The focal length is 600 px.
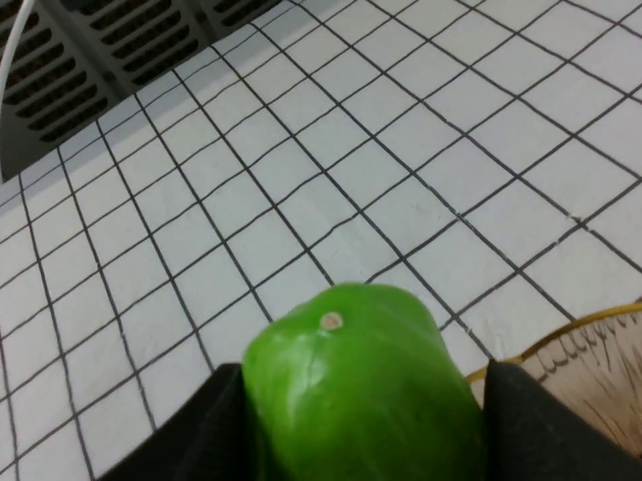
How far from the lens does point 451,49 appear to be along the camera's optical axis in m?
0.421

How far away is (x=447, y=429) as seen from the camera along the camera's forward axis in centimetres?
9.6

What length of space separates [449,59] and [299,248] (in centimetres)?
17.2

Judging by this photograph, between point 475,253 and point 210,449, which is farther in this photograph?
point 475,253

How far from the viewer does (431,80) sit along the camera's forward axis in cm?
40.7

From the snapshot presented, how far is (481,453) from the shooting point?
0.102 meters

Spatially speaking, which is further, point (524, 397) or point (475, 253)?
point (475, 253)

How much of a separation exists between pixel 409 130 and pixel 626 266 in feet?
0.512

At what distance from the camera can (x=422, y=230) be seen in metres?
0.343

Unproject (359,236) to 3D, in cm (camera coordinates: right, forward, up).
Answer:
(2.3, 35.5, 0.3)

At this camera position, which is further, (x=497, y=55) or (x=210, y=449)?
(x=497, y=55)

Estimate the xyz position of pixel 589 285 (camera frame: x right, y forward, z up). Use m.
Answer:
(0.129, 0.289, -0.022)

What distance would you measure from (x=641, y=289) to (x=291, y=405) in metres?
0.242

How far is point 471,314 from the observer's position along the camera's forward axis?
0.997 ft

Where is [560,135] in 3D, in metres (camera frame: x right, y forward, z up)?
(0.138, 0.349, 0.060)

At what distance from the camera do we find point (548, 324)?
0.946 feet

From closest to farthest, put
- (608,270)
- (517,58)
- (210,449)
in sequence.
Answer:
(210,449) → (608,270) → (517,58)

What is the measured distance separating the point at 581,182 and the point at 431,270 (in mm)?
94

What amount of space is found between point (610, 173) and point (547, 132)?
4.6 cm

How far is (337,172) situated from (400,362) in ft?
0.991

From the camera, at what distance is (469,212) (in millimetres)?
335

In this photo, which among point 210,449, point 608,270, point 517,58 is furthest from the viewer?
point 517,58

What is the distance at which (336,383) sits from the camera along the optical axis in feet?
0.303
